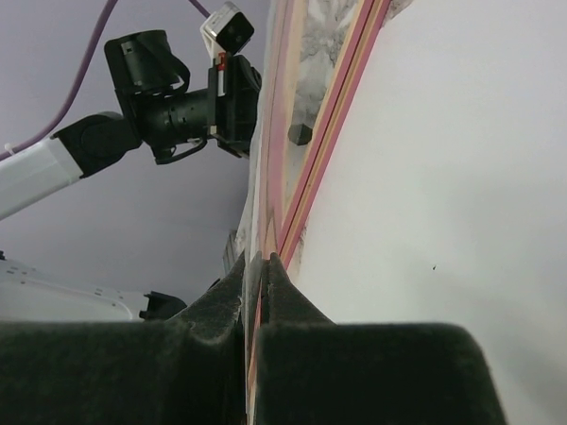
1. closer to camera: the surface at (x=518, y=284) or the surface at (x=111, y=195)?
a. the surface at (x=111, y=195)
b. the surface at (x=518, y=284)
b. the surface at (x=518, y=284)
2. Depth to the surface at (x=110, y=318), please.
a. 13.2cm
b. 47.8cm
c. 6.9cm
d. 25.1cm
b. 47.8cm
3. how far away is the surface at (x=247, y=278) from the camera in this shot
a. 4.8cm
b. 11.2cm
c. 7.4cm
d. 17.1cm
b. 11.2cm
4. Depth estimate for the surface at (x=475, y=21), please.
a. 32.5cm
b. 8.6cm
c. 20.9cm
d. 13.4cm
c. 20.9cm
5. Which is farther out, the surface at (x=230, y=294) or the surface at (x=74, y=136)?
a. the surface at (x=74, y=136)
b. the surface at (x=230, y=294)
a. the surface at (x=74, y=136)
